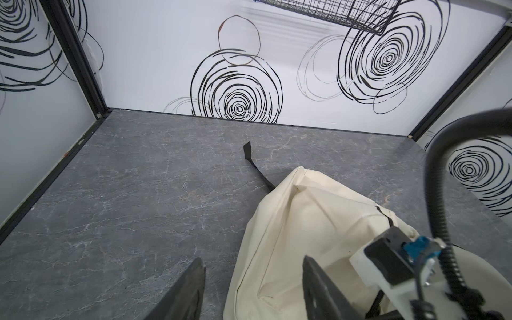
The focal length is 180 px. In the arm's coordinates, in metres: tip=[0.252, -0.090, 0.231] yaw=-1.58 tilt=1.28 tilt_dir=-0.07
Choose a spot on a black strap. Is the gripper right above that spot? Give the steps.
Black strap: pixel (248, 152)
Going straight down, the gripper lands: below the picture
Error right in the picture ≈ 0.026 m
Error up in the picture ≈ 0.350 m
Picture right, in the arm's axes = (cos(yaw), sin(yaw)) = (cos(-1.58), sin(-1.58)) = (-0.009, -1.000)
Picture up, in the arm's axes = (-sin(yaw), cos(yaw)) = (1.000, -0.009)
Move = error right · picture right + error up · picture up = 0.026 · (-0.009, -1.000) + 0.350 · (1.000, -0.009) = (0.350, -0.029) m
Goal = tip + move = (0.252, -0.090) + (0.350, -0.029) = (0.602, -0.119) m
Length of the move = √(0.350² + (-0.029)²) = 0.351 m
Lined up (within 0.02 m)? 0.351 ≥ 0.02, so no
